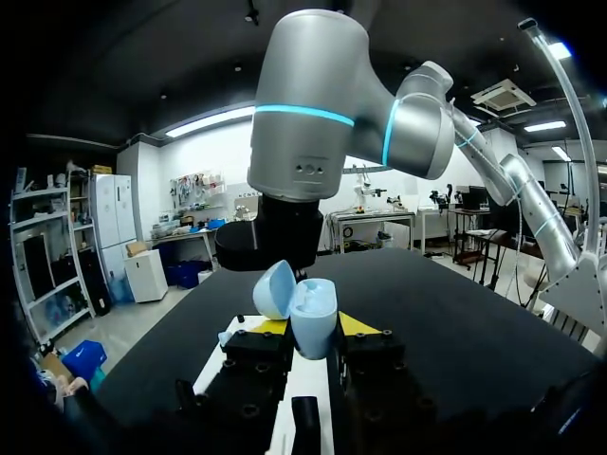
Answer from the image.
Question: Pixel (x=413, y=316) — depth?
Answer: About 0.9 ft.

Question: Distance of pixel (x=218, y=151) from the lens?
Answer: About 9.4 ft.

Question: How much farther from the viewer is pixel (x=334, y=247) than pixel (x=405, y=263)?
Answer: About 7.7 ft further away.

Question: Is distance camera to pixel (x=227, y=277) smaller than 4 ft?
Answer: yes

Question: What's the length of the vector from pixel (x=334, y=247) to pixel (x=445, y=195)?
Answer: Approximately 6.2 ft.

